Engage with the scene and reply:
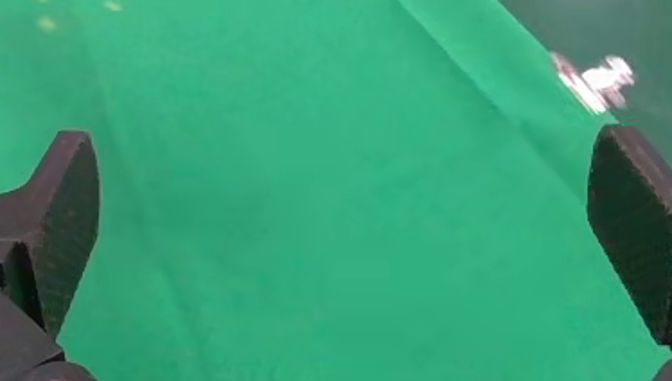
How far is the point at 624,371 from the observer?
20.84 inches

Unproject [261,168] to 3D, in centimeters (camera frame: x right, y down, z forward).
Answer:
(-6.3, -2.0, 65.8)

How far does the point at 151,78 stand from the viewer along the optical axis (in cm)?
73.4

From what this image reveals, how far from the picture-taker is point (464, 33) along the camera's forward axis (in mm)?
744

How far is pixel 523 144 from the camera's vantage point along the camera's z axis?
0.65 meters

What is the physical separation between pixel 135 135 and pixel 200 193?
95mm

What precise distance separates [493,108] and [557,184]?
0.09 metres

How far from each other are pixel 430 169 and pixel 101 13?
400 mm

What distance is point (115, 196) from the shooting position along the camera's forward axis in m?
0.65

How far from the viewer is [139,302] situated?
1.923 ft

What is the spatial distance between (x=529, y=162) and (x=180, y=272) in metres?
0.29

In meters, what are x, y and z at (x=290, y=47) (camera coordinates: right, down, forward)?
(-0.045, -0.139, 0.750)

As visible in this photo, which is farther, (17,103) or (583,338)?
(17,103)

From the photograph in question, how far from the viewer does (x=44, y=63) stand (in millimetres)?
758

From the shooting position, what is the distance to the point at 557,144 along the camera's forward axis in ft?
2.13

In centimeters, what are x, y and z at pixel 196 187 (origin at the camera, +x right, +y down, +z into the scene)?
(-11.6, -0.3, 65.0)

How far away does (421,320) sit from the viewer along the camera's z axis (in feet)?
1.85

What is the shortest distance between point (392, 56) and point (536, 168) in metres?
0.18

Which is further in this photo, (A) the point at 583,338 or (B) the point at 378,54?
(B) the point at 378,54

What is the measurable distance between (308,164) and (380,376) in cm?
19.3
